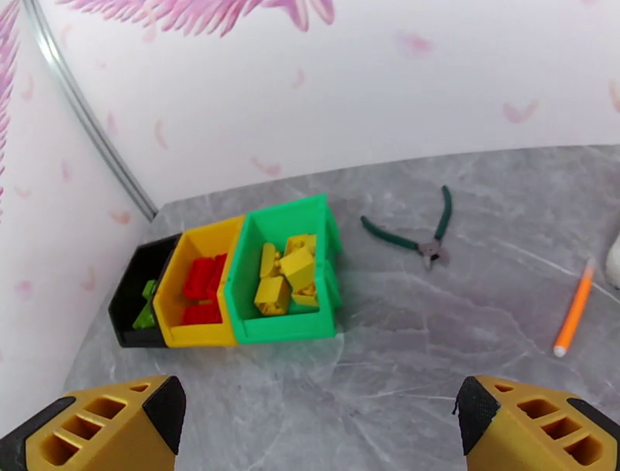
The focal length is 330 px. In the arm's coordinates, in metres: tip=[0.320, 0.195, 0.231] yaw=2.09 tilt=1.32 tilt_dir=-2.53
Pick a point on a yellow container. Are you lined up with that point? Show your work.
Yellow container: pixel (214, 239)
Where the gripper would land, going straight down: (404, 463)
Gap right in the picture ≈ -0.229 m
Gap up in the picture ≈ 0.323 m
Picture right, in the arm's axes = (cos(yaw), sin(yaw)) = (cos(2.09), sin(2.09)) = (-0.496, 0.868)
Picture up, in the arm's axes = (-sin(yaw), cos(yaw)) = (-0.868, -0.496)
Move = gap right * picture right + gap up * picture up = -0.229 * (-0.496, 0.868) + 0.323 * (-0.868, -0.496) = (-0.167, -0.359) m
Goal = tip + move = (0.320, 0.195) + (-0.167, -0.359) = (0.153, -0.164) m
Length of the move = sqrt((-0.167)^2 + (-0.359)^2) = 0.396 m
Lined up (within 0.02 m)? 0.396 >= 0.02, so no
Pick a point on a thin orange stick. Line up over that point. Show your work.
Thin orange stick: pixel (560, 347)
Where the gripper would land, going straight down: (404, 463)
Gap right in the picture ≈ 0.173 m
Gap up in the picture ≈ 0.066 m
Picture right, in the arm's axes = (cos(yaw), sin(yaw)) = (cos(2.09), sin(2.09)) = (-0.496, 0.868)
Picture up, in the arm's axes = (-sin(yaw), cos(yaw)) = (-0.868, -0.496)
Move = gap right * picture right + gap up * picture up = 0.173 * (-0.496, 0.868) + 0.066 * (-0.868, -0.496) = (-0.143, 0.117) m
Goal = tip + move = (0.320, 0.195) + (-0.143, 0.117) = (0.177, 0.312) m
Length of the move = sqrt((-0.143)^2 + 0.117^2) = 0.185 m
Lined up to begin with (within 0.02 m)? 0.185 >= 0.02, so no
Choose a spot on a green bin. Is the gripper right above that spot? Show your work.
Green bin: pixel (272, 225)
Where the gripper would land, going straight down: (404, 463)
Gap right in the picture ≈ -0.128 m
Gap up in the picture ≈ 0.315 m
Picture right, in the arm's axes = (cos(yaw), sin(yaw)) = (cos(2.09), sin(2.09)) = (-0.496, 0.868)
Picture up, in the arm's axes = (-sin(yaw), cos(yaw)) = (-0.868, -0.496)
Move = gap right * picture right + gap up * picture up = -0.128 * (-0.496, 0.868) + 0.315 * (-0.868, -0.496) = (-0.210, -0.267) m
Goal = tip + move = (0.320, 0.195) + (-0.210, -0.267) = (0.110, -0.072) m
Length of the move = sqrt((-0.210)^2 + (-0.267)^2) = 0.340 m
Lined up (within 0.02 m)? 0.340 >= 0.02, so no
